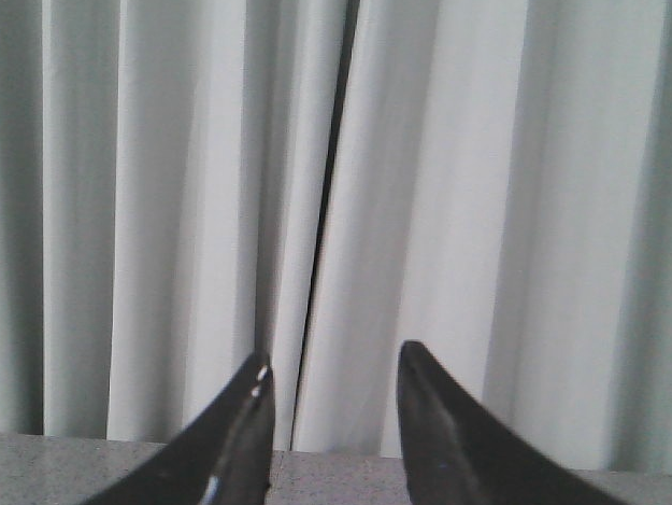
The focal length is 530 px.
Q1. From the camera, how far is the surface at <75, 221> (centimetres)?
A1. Approx. 68.0 cm.

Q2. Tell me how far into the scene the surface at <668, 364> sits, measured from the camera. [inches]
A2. Approx. 27.4 in.

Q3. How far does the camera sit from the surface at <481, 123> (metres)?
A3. Approx. 0.631 m.

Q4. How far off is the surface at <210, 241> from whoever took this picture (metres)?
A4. Approx. 0.662 m.

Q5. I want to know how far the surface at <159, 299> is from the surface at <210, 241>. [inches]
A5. Approx. 4.3 in.

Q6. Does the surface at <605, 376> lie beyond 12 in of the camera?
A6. Yep.

